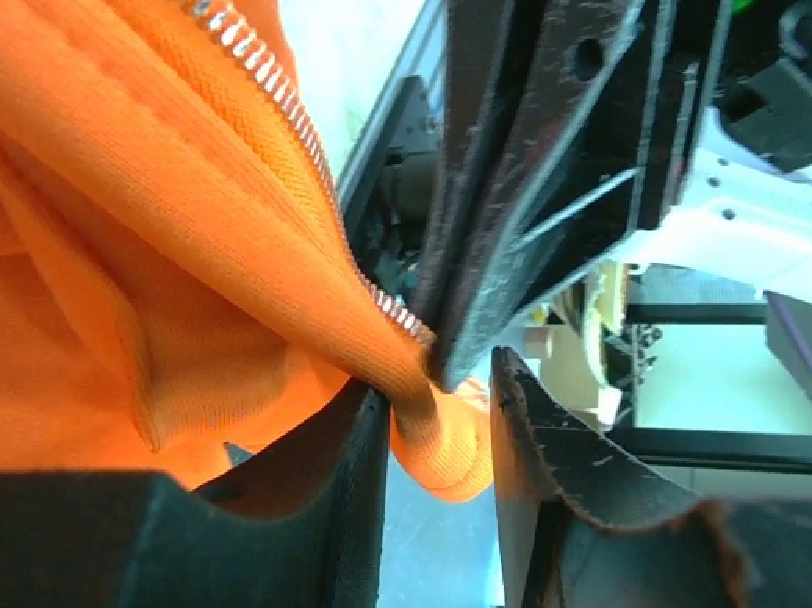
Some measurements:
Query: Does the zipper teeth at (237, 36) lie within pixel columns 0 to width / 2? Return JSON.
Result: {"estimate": "yes"}
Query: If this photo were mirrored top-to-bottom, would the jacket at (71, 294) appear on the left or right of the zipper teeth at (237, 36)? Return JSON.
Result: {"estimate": "left"}
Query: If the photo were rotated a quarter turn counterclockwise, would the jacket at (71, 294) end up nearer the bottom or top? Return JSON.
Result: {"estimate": "bottom"}
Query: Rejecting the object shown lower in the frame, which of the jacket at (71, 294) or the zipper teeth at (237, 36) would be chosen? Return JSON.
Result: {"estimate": "the zipper teeth"}
